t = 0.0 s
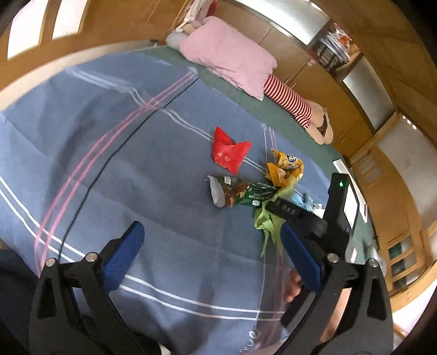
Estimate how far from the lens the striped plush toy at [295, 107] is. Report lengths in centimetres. About 90.1cm.
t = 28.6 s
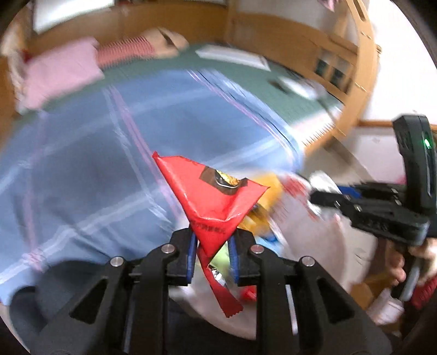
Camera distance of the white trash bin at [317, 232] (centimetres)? Roughly 25.6cm.
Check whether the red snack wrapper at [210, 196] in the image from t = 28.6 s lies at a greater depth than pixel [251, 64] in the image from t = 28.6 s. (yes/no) No.
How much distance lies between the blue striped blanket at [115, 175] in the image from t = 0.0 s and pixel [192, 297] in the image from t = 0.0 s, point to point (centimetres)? I get 18.7cm.
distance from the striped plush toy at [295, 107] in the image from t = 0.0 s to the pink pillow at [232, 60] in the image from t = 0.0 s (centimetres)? Roughly 50.5cm.
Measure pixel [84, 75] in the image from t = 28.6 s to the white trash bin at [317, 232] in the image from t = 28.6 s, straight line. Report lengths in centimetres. About 111.9cm, straight-line.
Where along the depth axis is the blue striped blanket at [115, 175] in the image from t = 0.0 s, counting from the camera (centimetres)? That's 20.2cm.
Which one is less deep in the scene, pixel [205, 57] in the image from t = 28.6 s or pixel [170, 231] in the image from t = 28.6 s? pixel [170, 231] in the image from t = 28.6 s
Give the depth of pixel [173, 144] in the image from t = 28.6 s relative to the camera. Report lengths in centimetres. Maybe 36.4cm.
